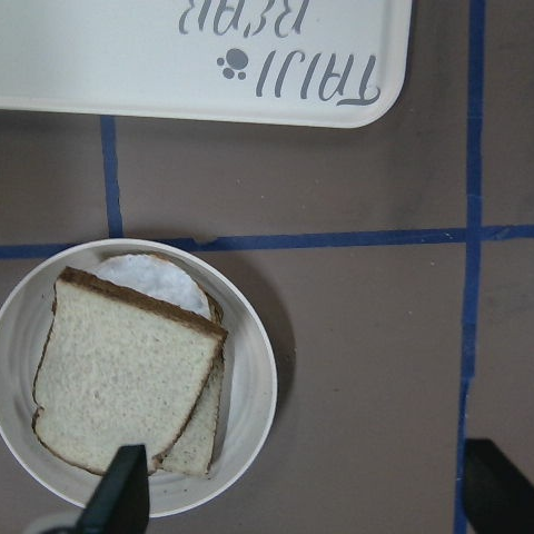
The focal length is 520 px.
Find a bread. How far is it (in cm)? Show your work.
Location: (126, 362)
Opposite edges: (43, 355), (191, 410)
Size in pixels = sqrt((191 - 43)^2 + (410 - 355)^2) = 158 px
Physical size: about 10.2 cm
Distance from the camera = focal length * physical size / size in pixels = 520 * 10.2 / 158 = 33.6 cm
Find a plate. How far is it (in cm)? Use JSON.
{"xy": [22, 322], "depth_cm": 35.7}
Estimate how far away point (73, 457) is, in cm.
35.8
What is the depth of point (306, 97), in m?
0.339
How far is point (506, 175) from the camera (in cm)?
34.4
